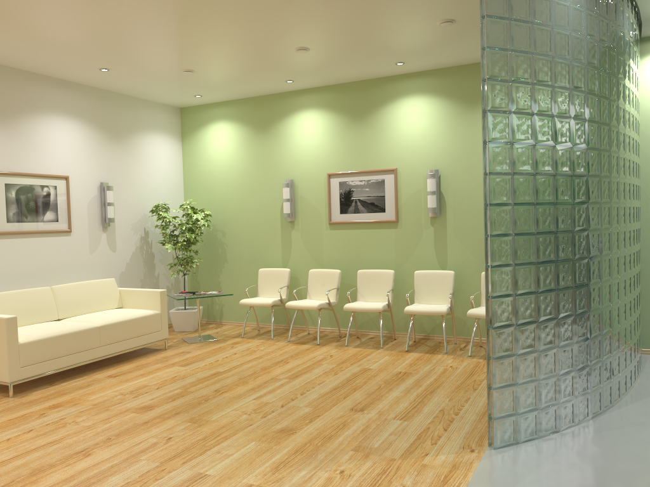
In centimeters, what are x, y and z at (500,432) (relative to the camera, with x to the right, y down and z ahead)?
(115, 125, 370)

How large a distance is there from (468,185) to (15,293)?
17.1ft

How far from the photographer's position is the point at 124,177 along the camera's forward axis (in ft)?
25.3

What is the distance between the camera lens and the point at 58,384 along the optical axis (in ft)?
18.1

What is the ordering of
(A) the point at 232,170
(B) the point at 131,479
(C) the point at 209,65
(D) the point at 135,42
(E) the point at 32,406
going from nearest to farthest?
(B) the point at 131,479, (E) the point at 32,406, (D) the point at 135,42, (C) the point at 209,65, (A) the point at 232,170

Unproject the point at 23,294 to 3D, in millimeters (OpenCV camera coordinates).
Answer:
(-3222, 547, 6022)

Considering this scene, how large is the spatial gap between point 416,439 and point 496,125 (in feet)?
7.17

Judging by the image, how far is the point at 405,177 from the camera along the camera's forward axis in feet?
23.5

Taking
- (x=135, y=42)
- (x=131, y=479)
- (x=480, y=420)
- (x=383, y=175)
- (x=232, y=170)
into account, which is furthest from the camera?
(x=232, y=170)

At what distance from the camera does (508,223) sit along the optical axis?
3681mm

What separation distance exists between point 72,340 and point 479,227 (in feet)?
15.4

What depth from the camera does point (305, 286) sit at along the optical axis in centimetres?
789

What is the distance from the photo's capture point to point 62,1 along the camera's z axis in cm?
451

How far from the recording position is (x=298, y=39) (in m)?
5.63

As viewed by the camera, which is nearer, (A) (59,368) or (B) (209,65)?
(A) (59,368)

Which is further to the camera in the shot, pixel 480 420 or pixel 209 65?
pixel 209 65

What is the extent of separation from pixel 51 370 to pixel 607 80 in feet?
18.3

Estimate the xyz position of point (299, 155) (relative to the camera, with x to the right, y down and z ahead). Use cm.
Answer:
(-36, -123, 783)

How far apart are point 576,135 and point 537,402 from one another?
6.20 feet

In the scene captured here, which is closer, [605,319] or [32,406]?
[605,319]

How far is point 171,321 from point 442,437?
557cm

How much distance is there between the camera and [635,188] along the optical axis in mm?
4970

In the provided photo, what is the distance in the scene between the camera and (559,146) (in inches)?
153
